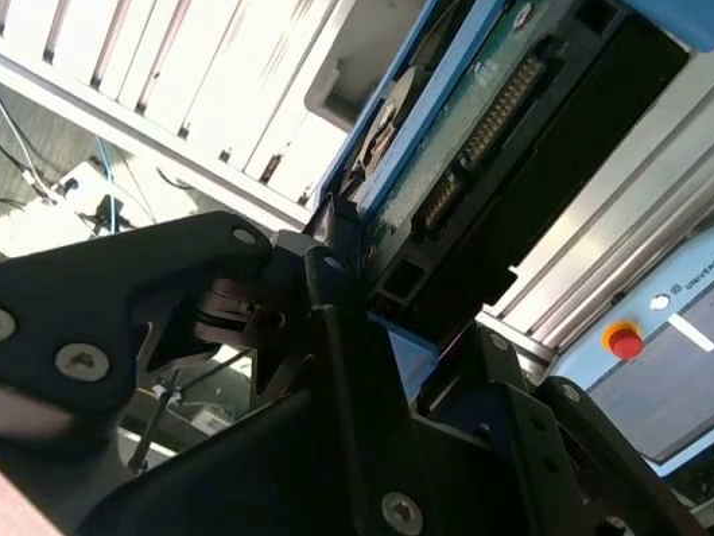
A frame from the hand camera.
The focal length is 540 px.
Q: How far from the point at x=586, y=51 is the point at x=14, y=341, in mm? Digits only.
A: 103
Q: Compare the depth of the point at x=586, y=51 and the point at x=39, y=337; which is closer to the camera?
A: point at x=39, y=337
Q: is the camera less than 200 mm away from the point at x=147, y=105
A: no
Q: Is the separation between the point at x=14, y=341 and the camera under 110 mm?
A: yes
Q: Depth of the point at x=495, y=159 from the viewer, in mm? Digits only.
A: 110
